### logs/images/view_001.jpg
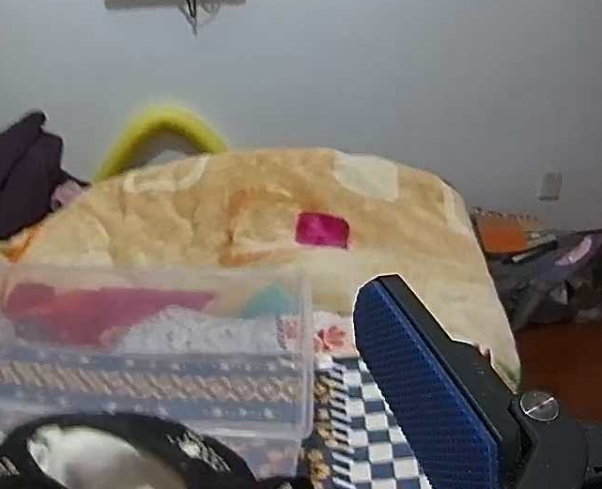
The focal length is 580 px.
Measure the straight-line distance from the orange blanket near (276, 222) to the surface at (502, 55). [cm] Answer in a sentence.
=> Measured in 3D, the distance from the orange blanket near (276, 222) to the surface at (502, 55) is 115 cm.
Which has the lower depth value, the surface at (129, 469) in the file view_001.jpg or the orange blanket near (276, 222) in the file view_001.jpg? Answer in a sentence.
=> Of the surface at (129, 469) in the file view_001.jpg and the orange blanket near (276, 222) in the file view_001.jpg, the one in front from the camera's view is the surface at (129, 469) in the file view_001.jpg.
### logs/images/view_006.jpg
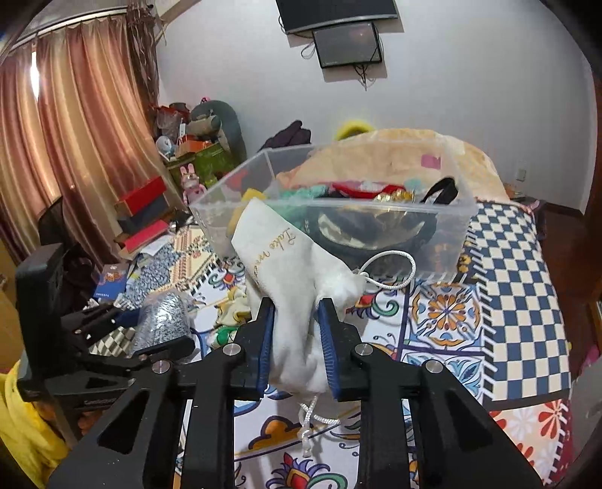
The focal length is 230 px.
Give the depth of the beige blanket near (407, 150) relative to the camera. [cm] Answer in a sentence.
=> The camera sees the beige blanket near (407, 150) at a depth of 24 cm.
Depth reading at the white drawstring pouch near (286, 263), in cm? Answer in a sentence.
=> The estimated depth of the white drawstring pouch near (286, 263) from the camera is 12 cm.
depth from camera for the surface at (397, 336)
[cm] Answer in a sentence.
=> The estimated depth of the surface at (397, 336) from the camera is 14 cm.
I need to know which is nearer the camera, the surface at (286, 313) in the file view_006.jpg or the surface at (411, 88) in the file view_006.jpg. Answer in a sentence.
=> Between the surface at (411, 88) in the file view_006.jpg and the surface at (286, 313) in the file view_006.jpg, the nearer to the camera turns out to be the surface at (286, 313) in the file view_006.jpg.
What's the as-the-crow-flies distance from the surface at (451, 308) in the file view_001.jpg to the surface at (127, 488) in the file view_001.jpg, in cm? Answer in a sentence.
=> The distance from the surface at (451, 308) in the file view_001.jpg to the surface at (127, 488) in the file view_001.jpg is 57 cm.
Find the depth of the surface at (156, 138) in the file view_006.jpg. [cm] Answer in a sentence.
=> The image puts the surface at (156, 138) in the file view_006.jpg at a depth of 163 cm.
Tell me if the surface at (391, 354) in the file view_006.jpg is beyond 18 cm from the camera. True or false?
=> False
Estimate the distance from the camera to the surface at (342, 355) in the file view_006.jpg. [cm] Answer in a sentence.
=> The z-distance from the camera to the surface at (342, 355) in the file view_006.jpg is 8 cm.
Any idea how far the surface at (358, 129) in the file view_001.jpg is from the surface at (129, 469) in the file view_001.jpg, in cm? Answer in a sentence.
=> From the surface at (358, 129) in the file view_001.jpg to the surface at (129, 469) in the file view_001.jpg it is 156 cm.
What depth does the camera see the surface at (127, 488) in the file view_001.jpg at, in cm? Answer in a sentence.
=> The range from the camera to the surface at (127, 488) in the file view_001.jpg is 25 cm.
